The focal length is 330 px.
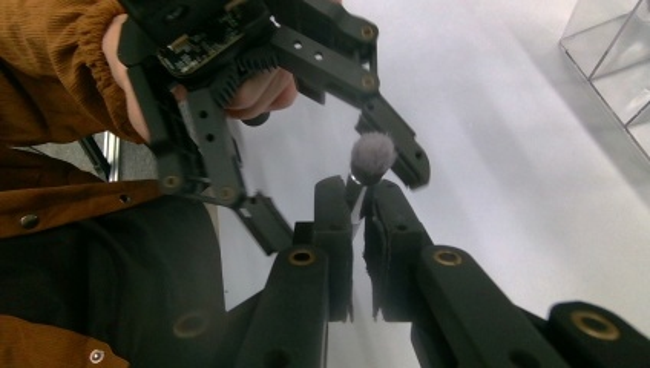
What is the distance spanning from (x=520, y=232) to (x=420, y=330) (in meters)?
0.18

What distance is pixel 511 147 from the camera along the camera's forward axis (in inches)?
9.27

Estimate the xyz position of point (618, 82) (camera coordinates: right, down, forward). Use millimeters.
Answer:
(191, -66, 215)

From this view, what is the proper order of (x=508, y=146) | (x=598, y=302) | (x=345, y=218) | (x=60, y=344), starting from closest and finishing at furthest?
(x=345, y=218)
(x=598, y=302)
(x=508, y=146)
(x=60, y=344)

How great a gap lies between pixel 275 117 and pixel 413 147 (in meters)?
0.20

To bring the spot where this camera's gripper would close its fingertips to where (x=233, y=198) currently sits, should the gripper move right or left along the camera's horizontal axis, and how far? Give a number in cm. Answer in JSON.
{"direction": "left", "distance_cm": 4.4}

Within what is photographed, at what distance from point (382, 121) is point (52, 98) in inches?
14.02

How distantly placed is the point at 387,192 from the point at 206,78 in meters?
0.10

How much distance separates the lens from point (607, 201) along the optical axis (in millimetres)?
206

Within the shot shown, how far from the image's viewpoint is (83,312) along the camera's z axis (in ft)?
1.00

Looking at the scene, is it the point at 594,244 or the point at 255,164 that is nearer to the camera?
the point at 594,244

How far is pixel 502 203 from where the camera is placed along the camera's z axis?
0.22 metres

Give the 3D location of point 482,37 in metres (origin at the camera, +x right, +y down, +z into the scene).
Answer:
(0.131, -0.121, 0.274)

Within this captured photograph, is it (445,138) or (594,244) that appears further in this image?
(445,138)

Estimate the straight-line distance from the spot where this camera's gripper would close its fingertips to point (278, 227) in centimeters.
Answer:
3.3

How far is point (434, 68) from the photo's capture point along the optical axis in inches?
10.94

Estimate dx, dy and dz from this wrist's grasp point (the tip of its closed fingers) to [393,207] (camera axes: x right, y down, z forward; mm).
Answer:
(9, 0, -28)

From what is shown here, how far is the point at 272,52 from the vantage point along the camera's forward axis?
147 mm

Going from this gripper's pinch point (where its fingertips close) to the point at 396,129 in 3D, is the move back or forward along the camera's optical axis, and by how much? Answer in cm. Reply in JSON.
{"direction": "forward", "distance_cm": 2.0}

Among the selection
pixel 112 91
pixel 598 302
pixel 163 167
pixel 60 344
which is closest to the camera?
pixel 163 167

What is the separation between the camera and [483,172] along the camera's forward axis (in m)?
0.23

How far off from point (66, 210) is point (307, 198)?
0.962 ft

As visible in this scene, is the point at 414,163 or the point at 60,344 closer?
the point at 414,163

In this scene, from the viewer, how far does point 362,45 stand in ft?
0.46

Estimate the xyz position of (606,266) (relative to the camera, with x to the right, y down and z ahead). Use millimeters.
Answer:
(166, 49, 195)

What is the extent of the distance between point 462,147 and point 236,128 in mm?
203

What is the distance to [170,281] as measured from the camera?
331 mm
